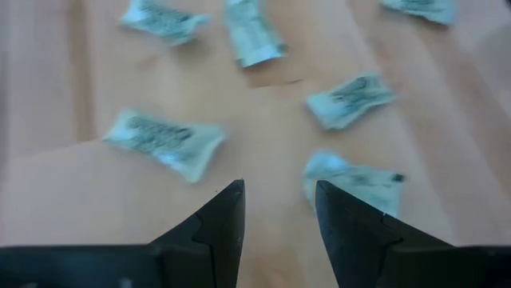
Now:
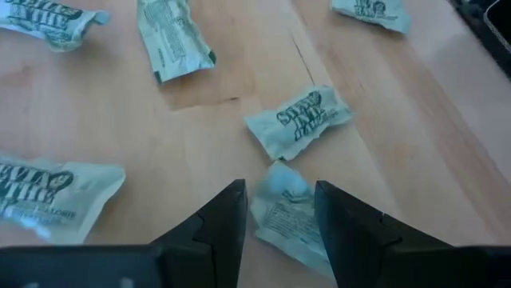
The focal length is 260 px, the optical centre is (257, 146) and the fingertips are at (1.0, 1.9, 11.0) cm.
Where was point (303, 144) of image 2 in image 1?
[350, 118]
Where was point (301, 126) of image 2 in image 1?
[349, 104]
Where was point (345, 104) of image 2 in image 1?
[386, 88]
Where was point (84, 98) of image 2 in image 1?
[191, 78]
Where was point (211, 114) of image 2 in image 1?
[279, 92]
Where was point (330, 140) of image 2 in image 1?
[372, 116]
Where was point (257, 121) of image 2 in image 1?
[314, 100]
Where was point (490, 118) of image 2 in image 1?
out of view
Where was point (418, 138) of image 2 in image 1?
[450, 117]
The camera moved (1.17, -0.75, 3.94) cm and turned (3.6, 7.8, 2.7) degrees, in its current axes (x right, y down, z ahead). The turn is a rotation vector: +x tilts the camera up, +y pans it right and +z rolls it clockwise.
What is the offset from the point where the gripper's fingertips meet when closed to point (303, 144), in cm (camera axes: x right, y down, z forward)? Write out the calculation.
Match in image 1: (350, 118)
Lens distortion: small
With the camera's turn undone = (350, 118) rotated by (-3.6, -7.8, -2.7) degrees = (310, 132)
Parallax in y = 132 − 144 = -12 px
Pixels from centre = 132 − 146 = -14 px
Depth = (focal length × move down − pixels from centre × move ahead) ÷ parallax = (260 × (-0.75) − (-14) × 3.94) ÷ (-12) = (-195 − (-55.16)) ÷ (-12) = -139.84 ÷ (-12) = 11.7 cm
Right of the camera = (x − centre x) × depth ÷ focal length = (303 − 257) × 11.7 ÷ 260 = 2.1 cm
Down from the camera = (y − centre y) × depth ÷ focal length = (144 − 146) × 11.7 ÷ 260 = -0.1 cm
From the fingertips = (right, down, depth) − fingertips = (2.1, -0.1, 11.7) − (1.0, 1.9, 11.0) = (1.1, -2.0, 0.7) cm
Between the fingers? maybe
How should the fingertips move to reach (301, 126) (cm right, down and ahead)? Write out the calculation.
Match in image 1: (349, 104)
Lens distortion: small
With the camera's turn undone = (349, 104) rotated by (-3.6, -7.8, -2.7) degrees = (309, 119)
Parallax in x = 309 − 301 = 8 px, too small to triangulate
Depth ≈ 11.7 cm
Right of the camera = (x − centre x) × depth ÷ focal length = (301 − 257) × 11.7 ÷ 260 = 2.0 cm
Down from the camera = (y − centre y) × depth ÷ focal length = (126 − 146) × 11.7 ÷ 260 = -0.9 cm
From the fingertips = (right, down, depth) − fingertips = (2.0, -0.9, 11.7) − (1.0, 1.9, 11.0) = (1.0, -2.8, 0.7) cm
Between the fingers? no
